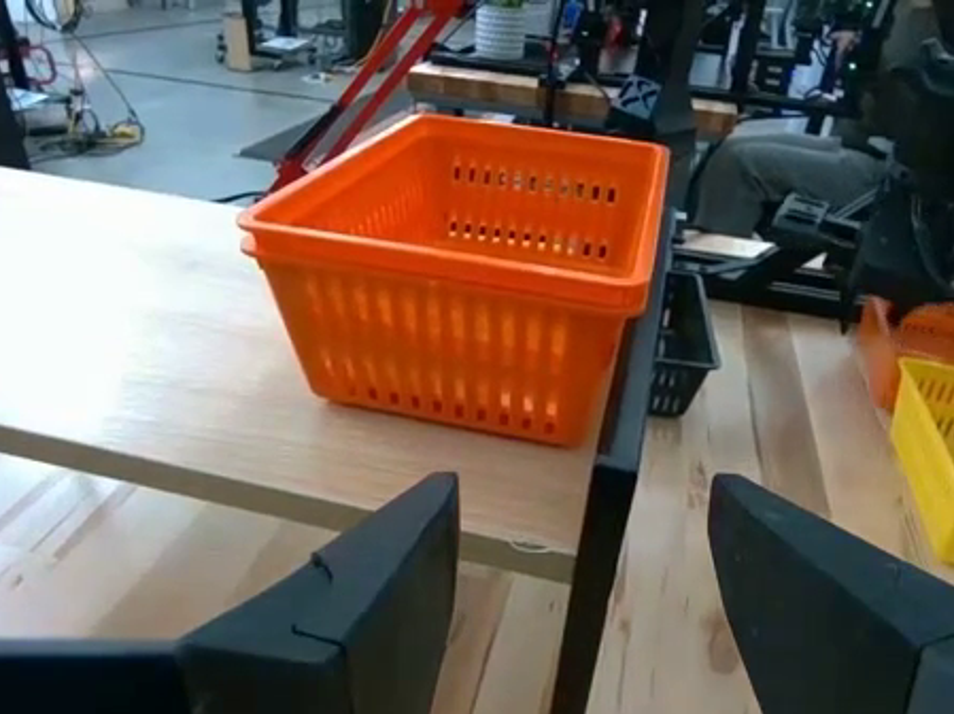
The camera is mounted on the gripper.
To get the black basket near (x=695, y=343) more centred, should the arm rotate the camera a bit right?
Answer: yes
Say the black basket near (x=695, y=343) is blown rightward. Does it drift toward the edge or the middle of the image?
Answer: the edge
